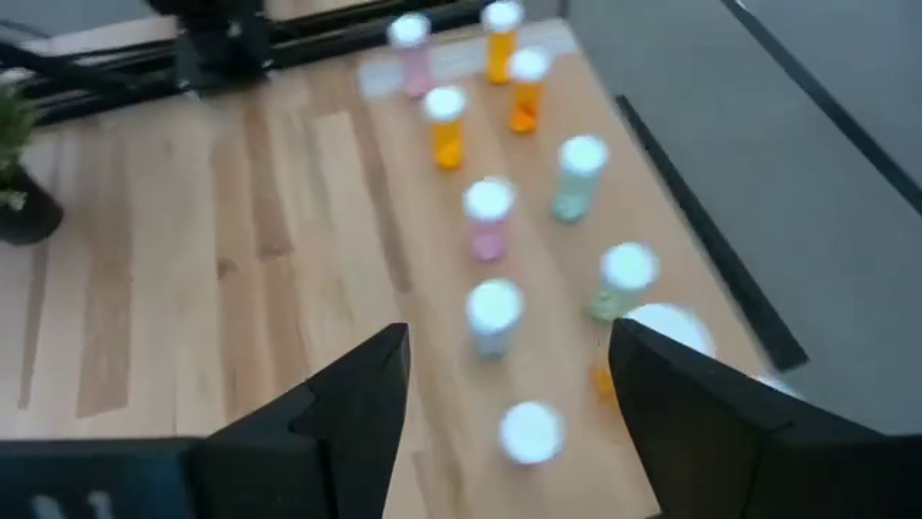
Query: gripper needs to back off from the orange bottle @ (529,67) — up or down in the frame?
(A) down (B) up
Result: A
Query: Hey, the gripper's getting a bit close to the orange bottle @ (529,67) — which way should it scoot sideways to back off?
(A) right (B) left
Result: B
Query: To back off from the white cap @ (533,433), should the gripper slide right or left?
(A) left (B) right
Result: A
Query: In the image, is the orange bottle @ (529,67) down or up with respect to the white cap @ (533,433)?
(A) up (B) down
Result: A
